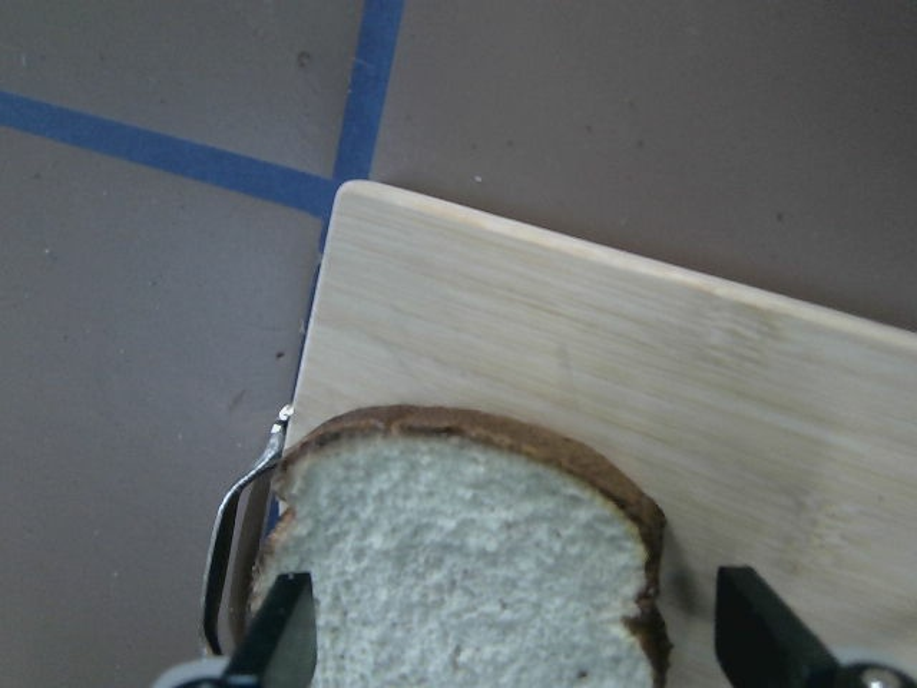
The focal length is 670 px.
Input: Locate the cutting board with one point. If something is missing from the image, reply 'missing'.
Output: (x=573, y=330)
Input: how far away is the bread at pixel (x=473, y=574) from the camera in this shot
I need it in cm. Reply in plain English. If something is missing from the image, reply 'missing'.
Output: About 15.2 centimetres from the camera.
